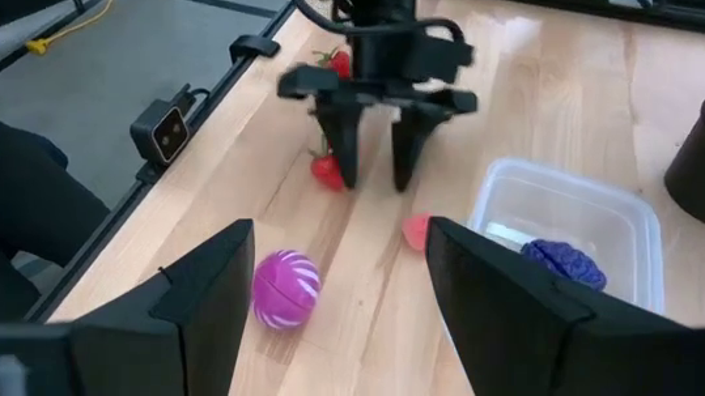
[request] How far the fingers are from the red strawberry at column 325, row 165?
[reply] 27.1 centimetres
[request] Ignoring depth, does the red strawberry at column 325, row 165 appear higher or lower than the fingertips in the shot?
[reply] higher
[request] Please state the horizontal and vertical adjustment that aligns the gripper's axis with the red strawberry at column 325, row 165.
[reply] right 1.3 centimetres and down 8.0 centimetres
